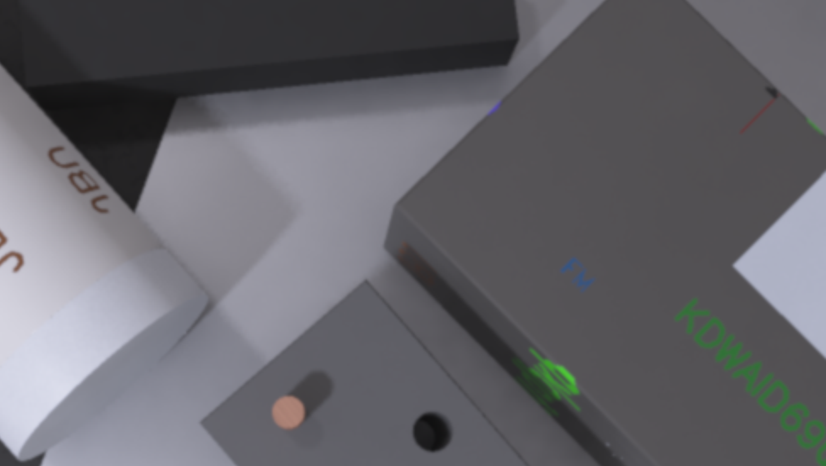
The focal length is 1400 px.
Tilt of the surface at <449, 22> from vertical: 90°
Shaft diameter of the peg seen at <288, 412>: 0.7 cm
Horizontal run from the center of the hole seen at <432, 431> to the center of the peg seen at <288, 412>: 3.2 cm
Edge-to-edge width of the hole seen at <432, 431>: 0.9 cm
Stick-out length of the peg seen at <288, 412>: 1.0 cm
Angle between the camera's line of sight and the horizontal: 80°
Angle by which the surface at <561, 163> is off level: 0°
